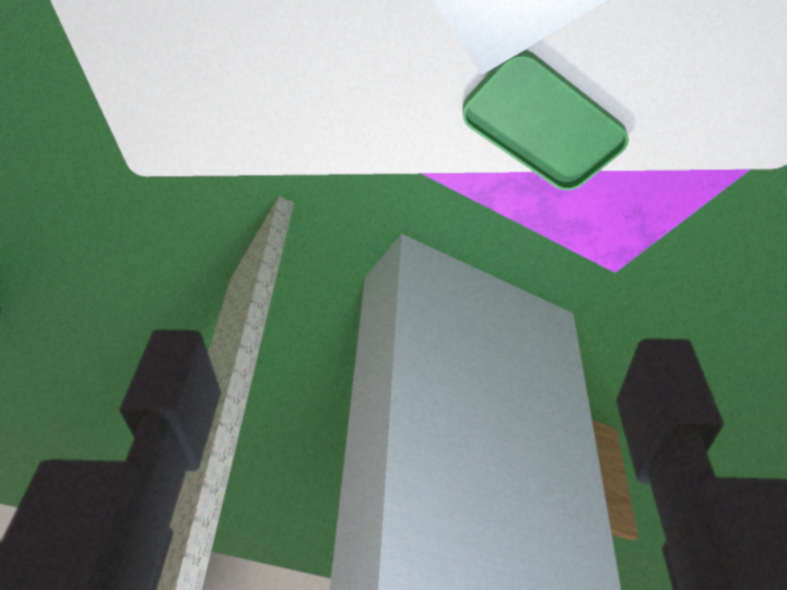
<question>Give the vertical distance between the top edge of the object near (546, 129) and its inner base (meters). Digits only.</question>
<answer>0.009</answer>
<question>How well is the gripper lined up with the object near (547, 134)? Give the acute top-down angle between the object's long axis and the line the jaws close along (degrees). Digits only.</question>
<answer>36</answer>
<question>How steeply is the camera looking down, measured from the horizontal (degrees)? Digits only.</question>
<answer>41</answer>
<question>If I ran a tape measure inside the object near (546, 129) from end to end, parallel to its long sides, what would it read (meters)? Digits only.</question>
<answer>0.142</answer>
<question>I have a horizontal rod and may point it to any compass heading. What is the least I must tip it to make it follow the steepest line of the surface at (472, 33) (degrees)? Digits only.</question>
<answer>0</answer>
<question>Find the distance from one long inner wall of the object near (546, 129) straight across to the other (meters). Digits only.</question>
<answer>0.077</answer>
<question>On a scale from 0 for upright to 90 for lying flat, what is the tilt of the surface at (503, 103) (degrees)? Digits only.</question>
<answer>90</answer>
